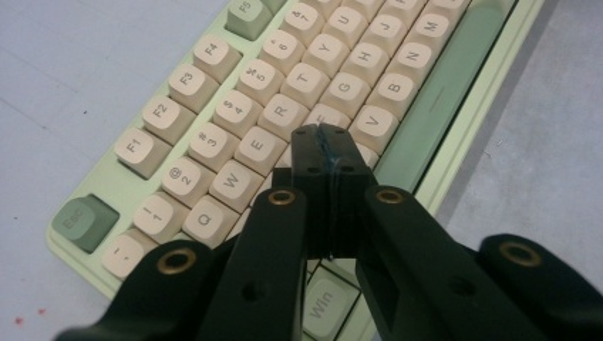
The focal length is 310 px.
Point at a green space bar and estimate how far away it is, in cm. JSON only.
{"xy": [400, 166], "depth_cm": 12.3}
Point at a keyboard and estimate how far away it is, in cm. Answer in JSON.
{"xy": [381, 67], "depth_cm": 14.2}
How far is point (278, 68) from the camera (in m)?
0.145
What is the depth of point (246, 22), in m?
0.150
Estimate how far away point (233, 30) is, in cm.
15.8
